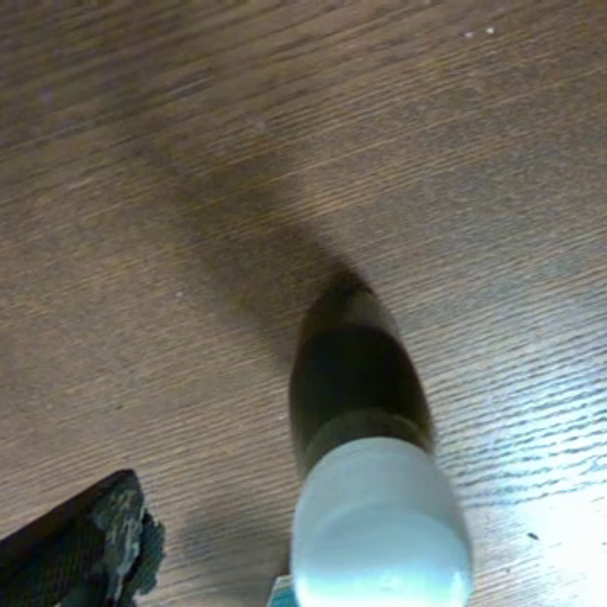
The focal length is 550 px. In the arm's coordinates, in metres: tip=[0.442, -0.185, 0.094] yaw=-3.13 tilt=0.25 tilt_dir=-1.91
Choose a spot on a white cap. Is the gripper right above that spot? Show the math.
White cap: pixel (381, 538)
Going straight down, the gripper lands at: (369, 502)
Gap right in the picture ≈ 0.001 m
Gap up in the picture ≈ 0.002 m
Picture right, in the arm's axes = (cos(yaw), sin(yaw)) = (cos(-3.13), sin(-3.13)) = (-1.000, -0.012)
Picture up, in the arm's axes = (-sin(yaw), cos(yaw)) = (0.012, -1.000)
Move = gap right * picture right + gap up * picture up = 0.001 * (-1.000, -0.012) + 0.002 * (0.012, -1.000) = (-0.001, -0.002) m
New position = tip + move = (0.442, -0.185) + (-0.001, -0.002) = (0.441, -0.187) m
Distance to move = sqrt((-0.001)^2 + (-0.002)^2) = 0.002 m
Lined up (within 0.02 m)? 0.002 < 0.02, so yes
